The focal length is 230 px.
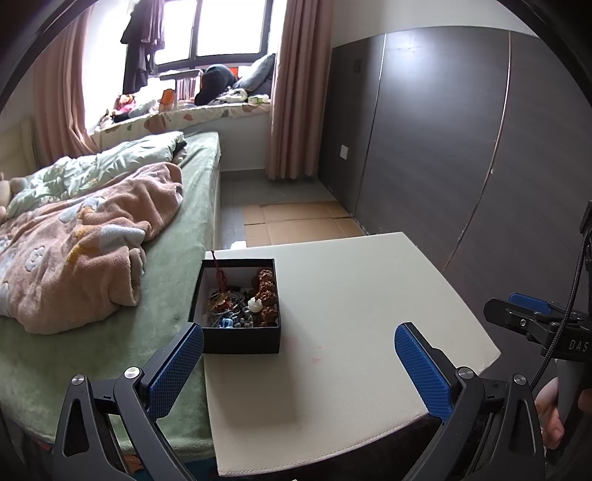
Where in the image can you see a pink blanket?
[85, 241]

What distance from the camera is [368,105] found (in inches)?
40.25

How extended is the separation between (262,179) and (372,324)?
170.7cm

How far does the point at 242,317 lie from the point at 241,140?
5.434 ft

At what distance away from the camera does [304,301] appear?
0.334 m

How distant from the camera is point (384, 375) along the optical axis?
9.65 inches

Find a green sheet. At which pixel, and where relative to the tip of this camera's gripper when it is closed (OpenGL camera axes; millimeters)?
(178,296), offset (-185, -26, -184)

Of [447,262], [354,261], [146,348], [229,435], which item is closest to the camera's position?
[229,435]

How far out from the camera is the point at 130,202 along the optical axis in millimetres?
398

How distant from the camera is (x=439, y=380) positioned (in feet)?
0.200

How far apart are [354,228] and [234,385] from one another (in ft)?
4.016

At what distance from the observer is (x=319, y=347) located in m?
0.277

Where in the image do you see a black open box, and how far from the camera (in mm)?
(242, 342), 238 mm

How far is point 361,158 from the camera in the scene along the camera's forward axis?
1.209 m

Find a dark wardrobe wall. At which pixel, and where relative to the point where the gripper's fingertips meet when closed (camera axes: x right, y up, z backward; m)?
(444, 148), offset (0.544, 0.437, -0.515)

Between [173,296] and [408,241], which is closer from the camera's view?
[173,296]

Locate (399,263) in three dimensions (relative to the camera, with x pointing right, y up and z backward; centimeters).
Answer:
(19.8, -1.3, -41.5)

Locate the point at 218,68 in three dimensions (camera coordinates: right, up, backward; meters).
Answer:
(-0.684, 1.621, -1.361)

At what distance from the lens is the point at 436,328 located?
0.299m

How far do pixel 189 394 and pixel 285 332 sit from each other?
0.148 metres

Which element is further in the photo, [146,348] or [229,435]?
[146,348]
